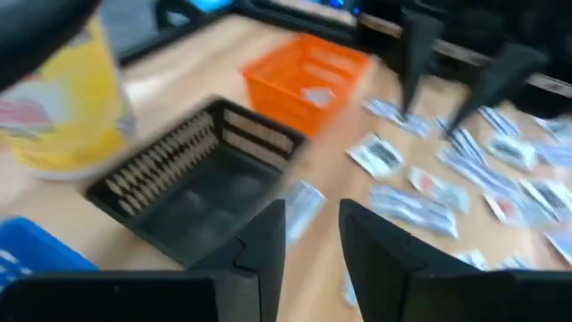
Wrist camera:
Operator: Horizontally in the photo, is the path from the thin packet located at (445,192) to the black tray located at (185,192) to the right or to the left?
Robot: left
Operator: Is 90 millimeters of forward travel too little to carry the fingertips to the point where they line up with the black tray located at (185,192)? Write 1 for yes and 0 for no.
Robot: 1
